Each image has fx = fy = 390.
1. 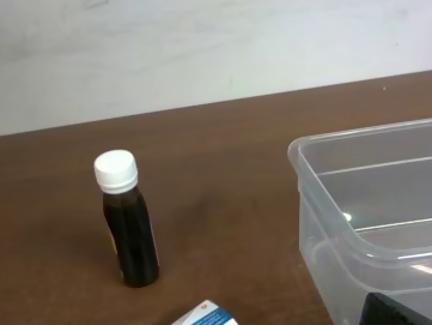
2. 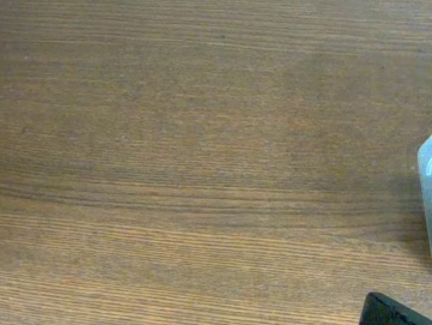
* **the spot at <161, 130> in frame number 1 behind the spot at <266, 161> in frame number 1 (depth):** 10.0 cm
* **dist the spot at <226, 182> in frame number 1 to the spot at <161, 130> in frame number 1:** 17.7 cm
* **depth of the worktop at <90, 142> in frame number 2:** 32.6 cm
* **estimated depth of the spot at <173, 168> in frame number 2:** 31.7 cm
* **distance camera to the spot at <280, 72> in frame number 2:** 36.5 cm
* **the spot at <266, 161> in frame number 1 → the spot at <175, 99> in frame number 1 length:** 22.5 cm
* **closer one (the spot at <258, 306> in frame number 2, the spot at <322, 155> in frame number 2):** the spot at <258, 306> in frame number 2
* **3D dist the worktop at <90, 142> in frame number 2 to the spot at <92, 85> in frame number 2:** 6.1 cm
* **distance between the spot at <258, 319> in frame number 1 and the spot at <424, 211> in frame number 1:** 18.3 cm
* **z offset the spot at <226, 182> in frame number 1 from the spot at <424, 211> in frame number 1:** 7.7 cm
